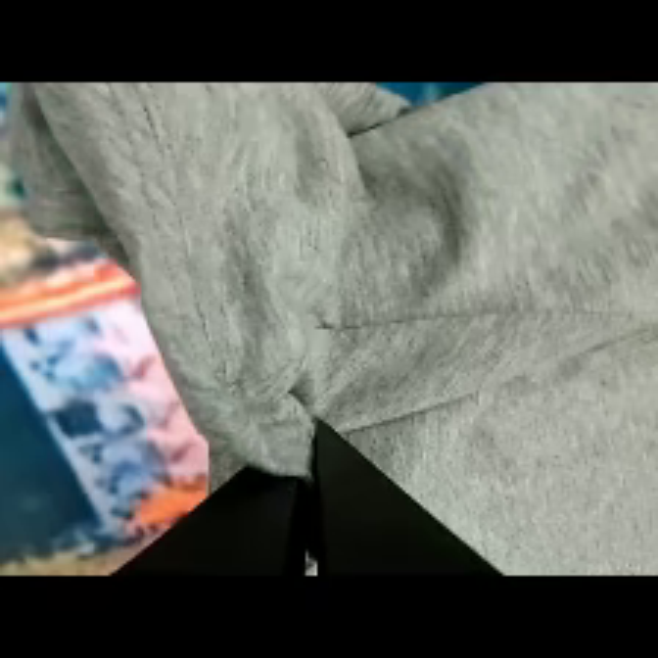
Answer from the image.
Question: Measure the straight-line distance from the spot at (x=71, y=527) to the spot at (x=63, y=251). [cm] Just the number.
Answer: 8.9

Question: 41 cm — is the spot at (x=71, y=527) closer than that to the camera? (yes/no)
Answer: Yes.

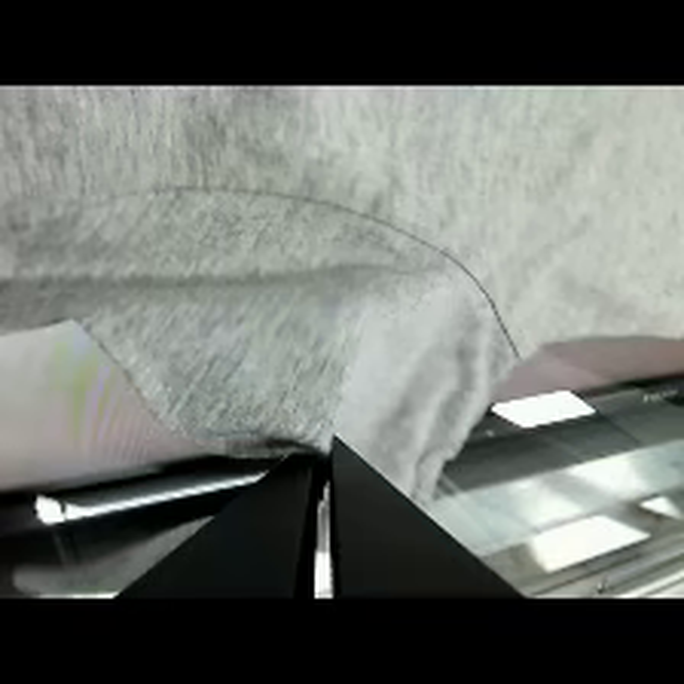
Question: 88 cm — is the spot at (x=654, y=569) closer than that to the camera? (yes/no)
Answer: Yes.

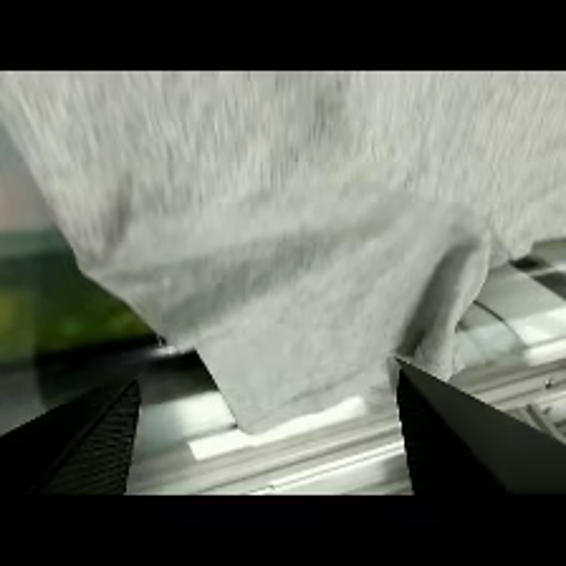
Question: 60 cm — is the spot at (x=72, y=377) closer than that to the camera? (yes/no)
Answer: Yes.

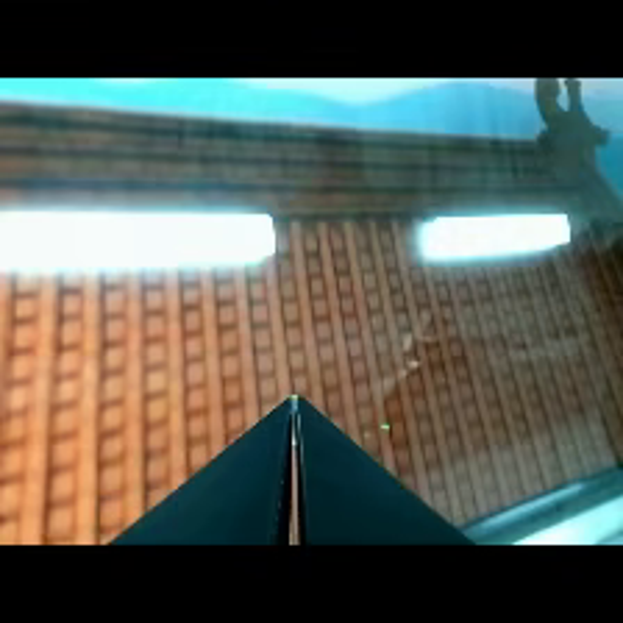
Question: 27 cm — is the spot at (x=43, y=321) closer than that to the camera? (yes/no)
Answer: No.

